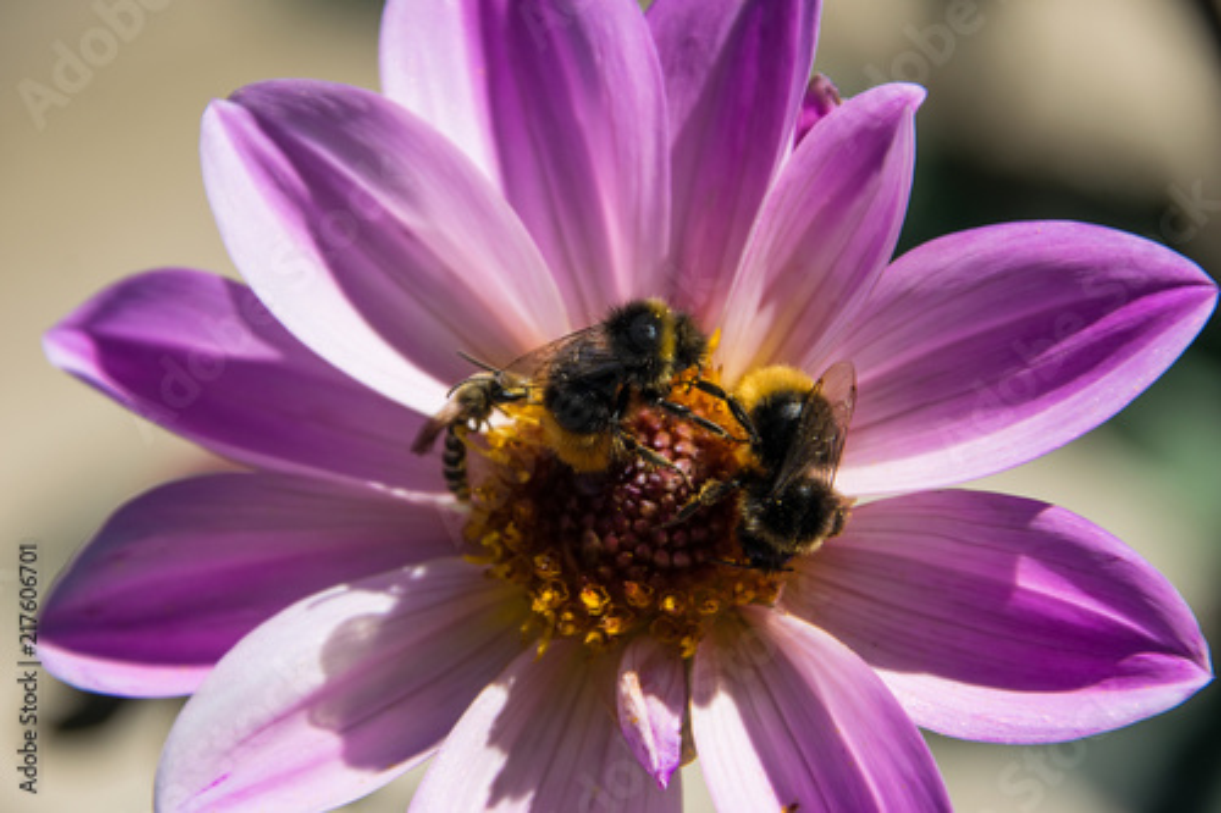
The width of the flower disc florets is 0.018 m.
